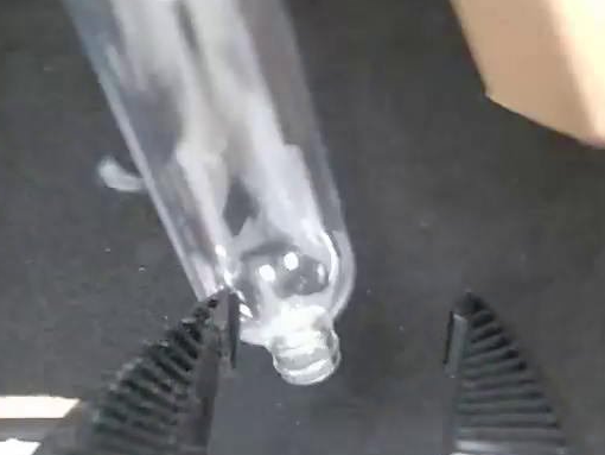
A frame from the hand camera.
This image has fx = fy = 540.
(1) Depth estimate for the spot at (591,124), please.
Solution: 4 inches
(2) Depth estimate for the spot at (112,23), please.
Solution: 5 inches
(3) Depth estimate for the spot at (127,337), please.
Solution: 7 inches
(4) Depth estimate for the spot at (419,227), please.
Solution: 6 inches
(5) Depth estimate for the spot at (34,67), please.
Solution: 6 inches
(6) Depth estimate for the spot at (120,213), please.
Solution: 6 inches
